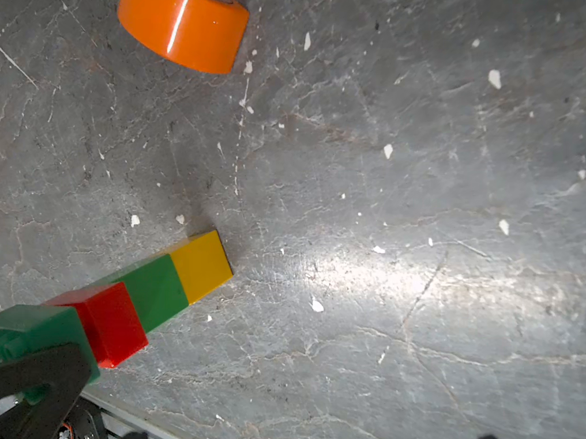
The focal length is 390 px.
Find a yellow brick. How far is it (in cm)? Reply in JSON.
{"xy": [199, 256], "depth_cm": 23.9}
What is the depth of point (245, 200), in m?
0.23
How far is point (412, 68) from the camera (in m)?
0.17
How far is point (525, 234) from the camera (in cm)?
16.3
